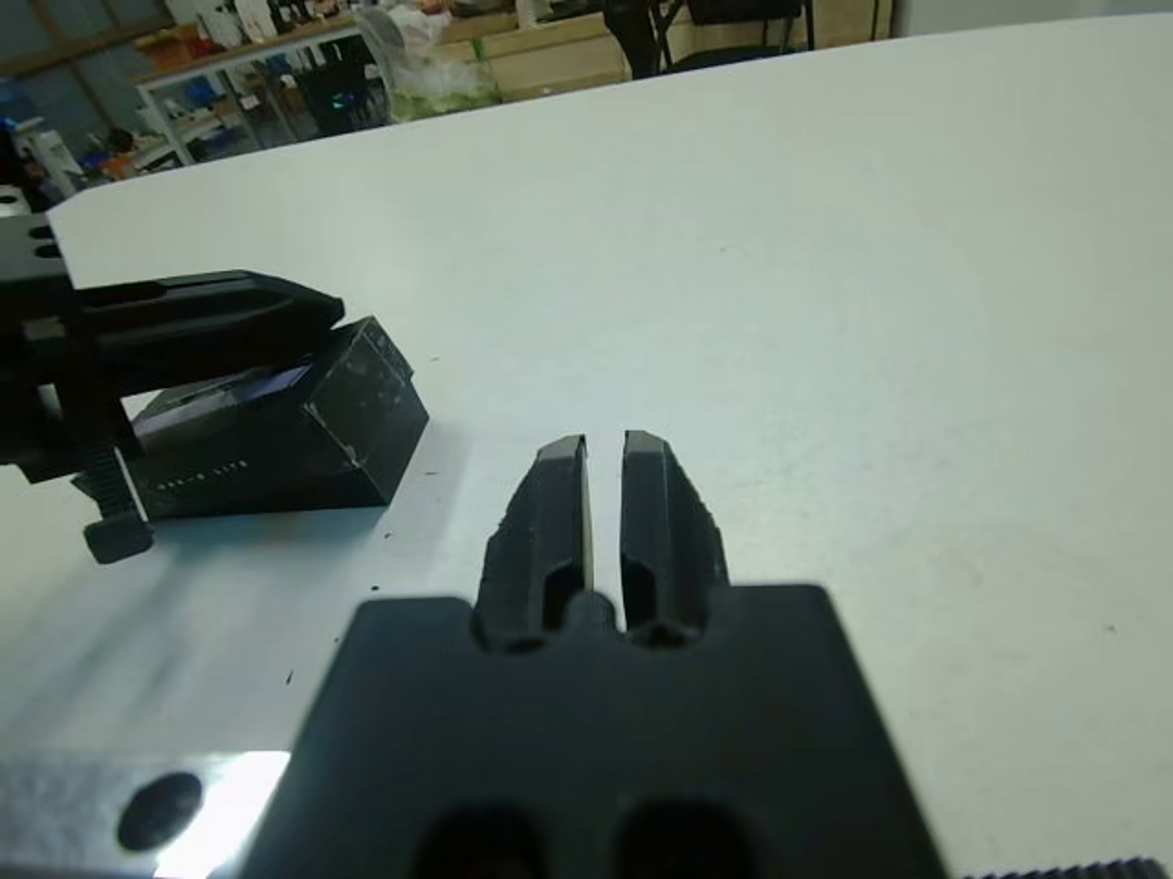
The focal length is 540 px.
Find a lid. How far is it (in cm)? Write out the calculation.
Location: (277, 431)
Endpoints: (253, 372), (303, 510)
Size in the image = √((303 - 253)² + (510 - 372)²) = 147 px
Physical size ≈ 5.0 cm
Depth = focal length · physical size / size in the image = 540 · 5.0 / 147 = 18.4 cm
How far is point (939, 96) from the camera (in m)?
0.388
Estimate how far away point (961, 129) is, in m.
0.339
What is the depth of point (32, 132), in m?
2.543
